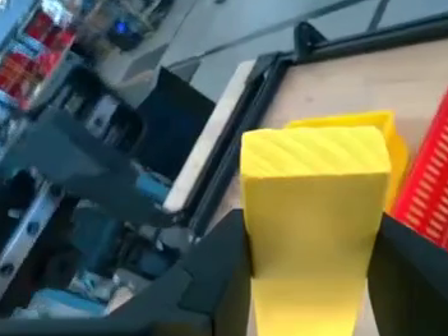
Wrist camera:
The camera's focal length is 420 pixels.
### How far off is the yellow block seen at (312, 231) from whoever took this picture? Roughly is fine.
9 cm

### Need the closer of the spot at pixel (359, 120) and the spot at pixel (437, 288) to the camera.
the spot at pixel (437, 288)

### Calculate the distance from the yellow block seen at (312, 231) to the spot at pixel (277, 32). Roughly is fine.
298 cm

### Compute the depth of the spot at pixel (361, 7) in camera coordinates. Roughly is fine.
216 cm

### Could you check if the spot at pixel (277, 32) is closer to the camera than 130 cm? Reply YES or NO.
NO

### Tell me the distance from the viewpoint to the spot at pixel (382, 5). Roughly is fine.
202 cm

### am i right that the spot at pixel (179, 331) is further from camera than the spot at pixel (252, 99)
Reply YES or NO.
NO

